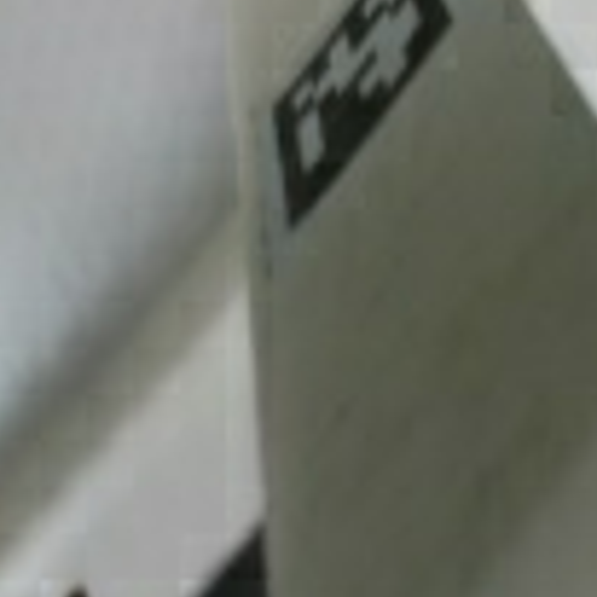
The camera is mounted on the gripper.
distance from the tagged leg at (x=431, y=257) to pixel (x=252, y=142)? Answer in a sentence.
The distance of the tagged leg at (x=431, y=257) from pixel (x=252, y=142) is about 42 mm.
Which of these is closer to the viewer: pixel (x=275, y=298) or pixel (x=84, y=286)? Answer in a sentence.
Pixel (x=275, y=298) and pixel (x=84, y=286) differ in depth, and the closer of them is pixel (x=275, y=298).
Distance of pixel (x=55, y=49) from the lens? Answer in a sentence.
Measured from the camera, pixel (x=55, y=49) is 194 mm away.
From where the camera stands, is pixel (x=252, y=142) or the tagged leg at (x=431, y=257) closer? Answer in a sentence.
Between pixel (x=252, y=142) and the tagged leg at (x=431, y=257), the one more in the foreground is the tagged leg at (x=431, y=257).
